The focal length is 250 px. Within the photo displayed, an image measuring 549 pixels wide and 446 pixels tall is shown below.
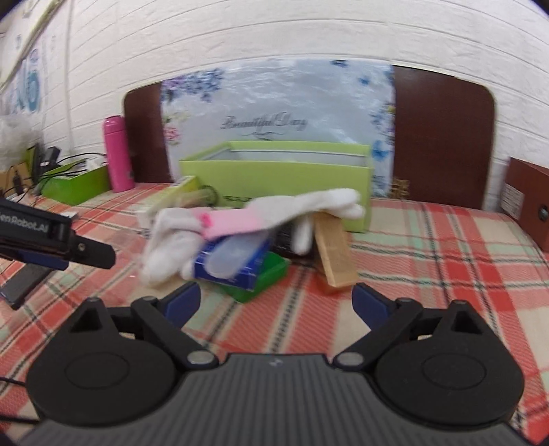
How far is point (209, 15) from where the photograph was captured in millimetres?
409

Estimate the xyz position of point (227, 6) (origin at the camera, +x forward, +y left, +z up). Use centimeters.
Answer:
(39.1, 10.0, 45.8)

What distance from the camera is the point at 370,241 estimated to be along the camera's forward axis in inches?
12.23

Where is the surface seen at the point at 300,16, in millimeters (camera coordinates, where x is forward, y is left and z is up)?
(369, -49, 391)

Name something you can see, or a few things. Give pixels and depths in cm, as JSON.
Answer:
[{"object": "green box", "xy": [264, 274], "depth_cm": 23.4}, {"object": "gold box", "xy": [335, 247], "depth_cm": 23.9}, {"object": "blue box", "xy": [246, 279], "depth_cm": 20.7}]

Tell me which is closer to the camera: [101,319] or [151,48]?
[101,319]

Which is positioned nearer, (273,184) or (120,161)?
(273,184)

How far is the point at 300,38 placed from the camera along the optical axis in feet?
1.280

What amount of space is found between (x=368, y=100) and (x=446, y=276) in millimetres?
312

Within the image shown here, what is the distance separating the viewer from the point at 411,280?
0.791ft

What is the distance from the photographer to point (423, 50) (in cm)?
32.5

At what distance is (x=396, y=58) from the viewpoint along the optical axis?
1.157ft

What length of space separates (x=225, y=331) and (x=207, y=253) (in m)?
0.071

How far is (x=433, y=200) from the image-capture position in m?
0.416

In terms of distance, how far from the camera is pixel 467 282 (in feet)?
0.724

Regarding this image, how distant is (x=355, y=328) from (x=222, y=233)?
5.84 inches

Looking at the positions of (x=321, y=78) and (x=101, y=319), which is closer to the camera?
(x=101, y=319)

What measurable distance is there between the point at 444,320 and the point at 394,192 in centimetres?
41.6
